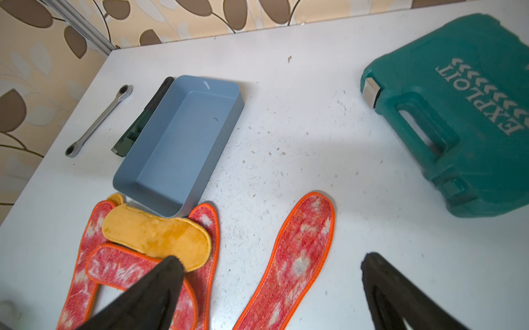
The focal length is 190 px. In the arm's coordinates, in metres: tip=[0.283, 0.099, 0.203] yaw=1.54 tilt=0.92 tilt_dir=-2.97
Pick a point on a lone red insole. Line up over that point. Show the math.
Lone red insole: at (297, 257)
Spot straight below the gripper: (303, 257)
Offset right in the picture: about -0.007 m
Offset up in the picture: about 0.001 m
Picture right, in the arm's axes = (cos(yaw), sin(yaw)) = (cos(1.54), sin(1.54)) = (0.031, 1.000)
Picture up, in the arm's axes = (-sin(yaw), cos(yaw)) = (-1.000, 0.031)
Move = offset right * picture right + offset up * picture up = -0.007 * (0.031, 1.000) + 0.001 * (-1.000, 0.031) = (-0.001, -0.007) m
New position = tip + move = (0.283, 0.099) + (-0.001, -0.007) = (0.282, 0.092) m
Distance to move = sqrt((-0.001)^2 + (-0.007)^2) = 0.007 m
Already lined up (within 0.02 m)? 0.007 < 0.02, so yes
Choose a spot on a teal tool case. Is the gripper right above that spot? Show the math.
Teal tool case: at (458, 114)
Spot straight below the gripper: (303, 257)
Offset right in the picture: about 0.207 m
Offset up in the picture: about 0.156 m
Picture right, in the arm's axes = (cos(yaw), sin(yaw)) = (cos(1.54), sin(1.54)) = (0.031, 1.000)
Picture up, in the arm's axes = (-sin(yaw), cos(yaw)) = (-1.000, 0.031)
Move = offset right * picture right + offset up * picture up = 0.207 * (0.031, 1.000) + 0.156 * (-1.000, 0.031) = (-0.150, 0.212) m
New position = tip + move = (0.283, 0.099) + (-0.150, 0.212) = (0.133, 0.311) m
Distance to move = sqrt((-0.150)^2 + 0.212^2) = 0.260 m
Lined up (within 0.02 m)? 0.260 >= 0.02, so no
